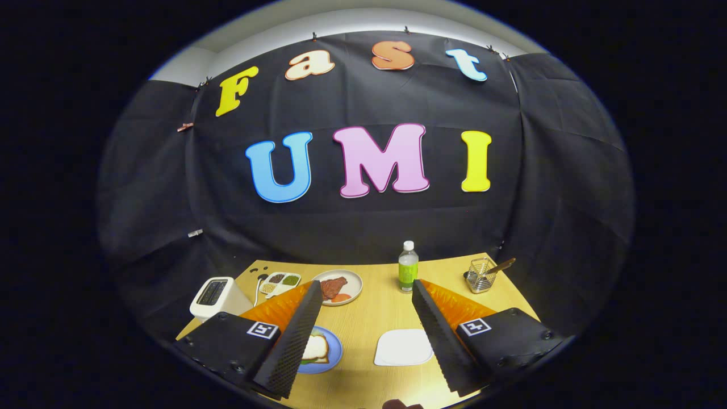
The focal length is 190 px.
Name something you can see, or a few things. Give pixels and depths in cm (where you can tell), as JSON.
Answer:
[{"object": "white toaster", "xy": [213, 297]}, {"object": "white tray", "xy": [402, 347], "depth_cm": 33.5}, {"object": "beige plate", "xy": [352, 281], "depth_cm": 66.3}, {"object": "wire basket", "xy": [481, 275]}, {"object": "wooden table", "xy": [369, 318], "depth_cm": 47.0}, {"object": "blue plate", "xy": [334, 351]}]

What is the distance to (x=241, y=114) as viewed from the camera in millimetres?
643

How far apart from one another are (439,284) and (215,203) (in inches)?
46.96

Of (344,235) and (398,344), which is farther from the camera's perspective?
(344,235)

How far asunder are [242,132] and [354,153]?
0.58 meters

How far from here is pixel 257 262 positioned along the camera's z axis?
2.690 ft

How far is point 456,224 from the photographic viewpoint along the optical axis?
78.7 cm

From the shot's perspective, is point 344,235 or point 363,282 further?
point 344,235

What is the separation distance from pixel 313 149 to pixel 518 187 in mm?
1011

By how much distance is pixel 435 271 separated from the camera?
0.68 meters

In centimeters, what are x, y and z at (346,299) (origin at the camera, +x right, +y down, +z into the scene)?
(-7.6, 33.5, 55.9)

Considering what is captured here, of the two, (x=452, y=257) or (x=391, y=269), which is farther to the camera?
(x=452, y=257)

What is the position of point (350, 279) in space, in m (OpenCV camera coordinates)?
(-0.072, 0.300, 0.675)

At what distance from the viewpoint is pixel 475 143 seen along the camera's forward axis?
0.68 metres

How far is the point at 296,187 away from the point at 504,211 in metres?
1.01

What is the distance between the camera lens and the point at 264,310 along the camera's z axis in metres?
0.09

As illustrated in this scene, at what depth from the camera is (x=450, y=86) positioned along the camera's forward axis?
0.60m

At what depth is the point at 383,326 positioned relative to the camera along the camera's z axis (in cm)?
43.0
